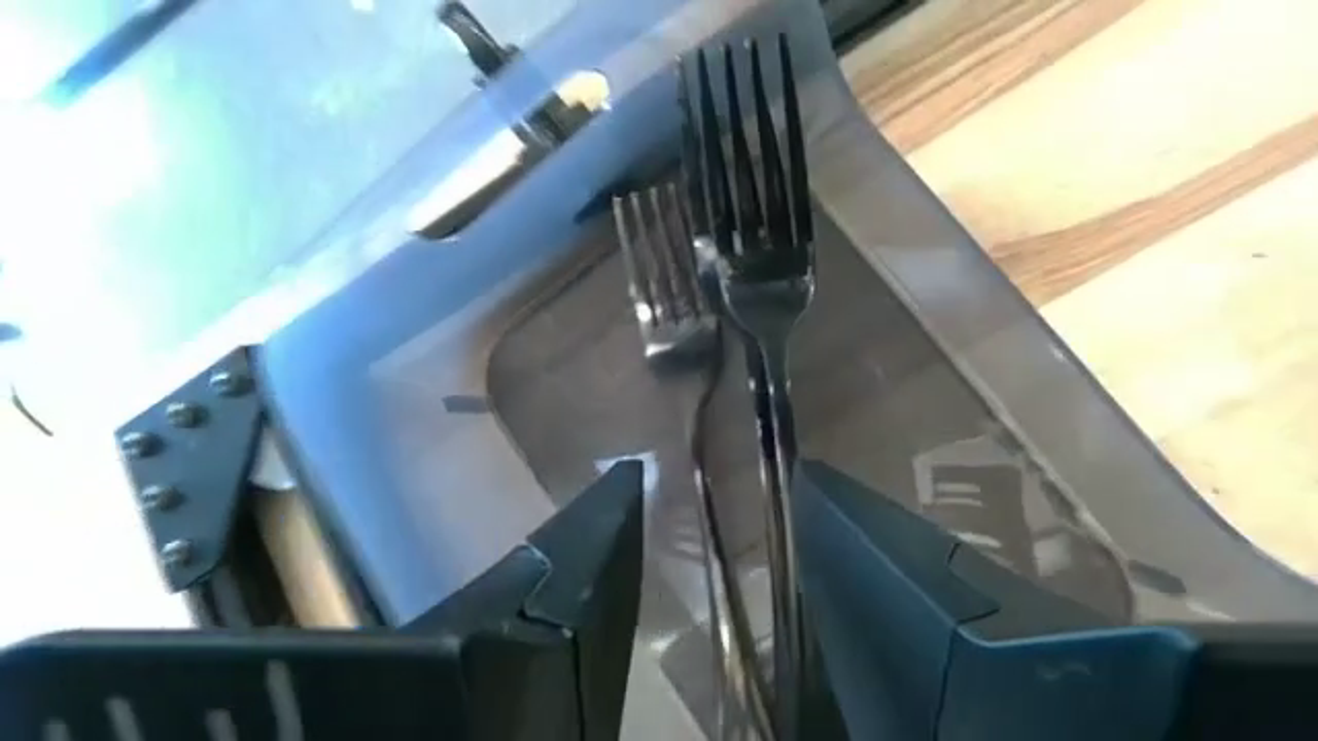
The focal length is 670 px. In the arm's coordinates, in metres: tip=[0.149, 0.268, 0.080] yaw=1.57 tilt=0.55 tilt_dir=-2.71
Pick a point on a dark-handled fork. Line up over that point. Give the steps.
Dark-handled fork: pixel (752, 227)
Spot straight below the gripper: (774, 483)
Offset right in the picture ≈ -0.001 m
Offset up in the picture ≈ 0.064 m
Picture right, in the arm's axes = (cos(yaw), sin(yaw)) = (cos(1.57), sin(1.57)) = (0.001, 1.000)
Picture up, in the arm's axes = (-sin(yaw), cos(yaw)) = (-1.000, 0.001)
Move = offset right · picture right + offset up · picture up = -0.001 · (0.001, 1.000) + 0.064 · (-1.000, 0.001) = (-0.064, -0.001) m
Target = tip + move = (0.149, 0.268) + (-0.064, -0.001) = (0.085, 0.267) m
Length of the move = √((-0.064)² + (-0.001)²) = 0.064 m
Lined up before the move (within 0.02 m)? 0.064 ≥ 0.02, so no
